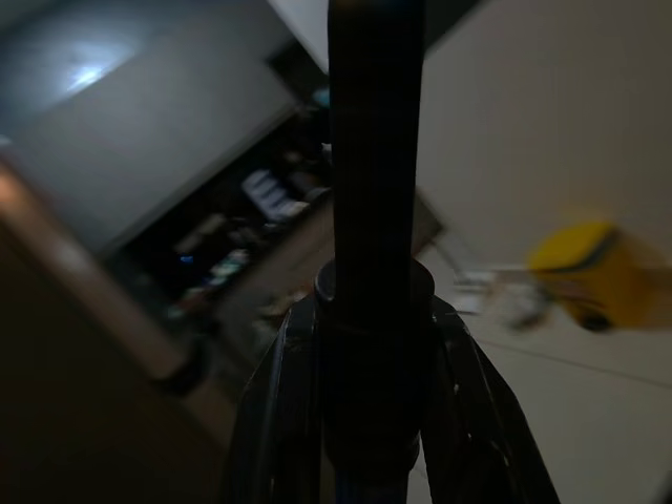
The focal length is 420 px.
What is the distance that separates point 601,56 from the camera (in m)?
0.86

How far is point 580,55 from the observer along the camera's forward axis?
88.0 centimetres

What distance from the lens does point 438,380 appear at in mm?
77

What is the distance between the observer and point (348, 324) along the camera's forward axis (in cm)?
7.6

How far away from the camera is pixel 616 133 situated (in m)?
0.93

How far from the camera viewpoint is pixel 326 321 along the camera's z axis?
0.08 metres

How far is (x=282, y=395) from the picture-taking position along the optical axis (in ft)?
0.22

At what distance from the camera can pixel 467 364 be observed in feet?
0.23
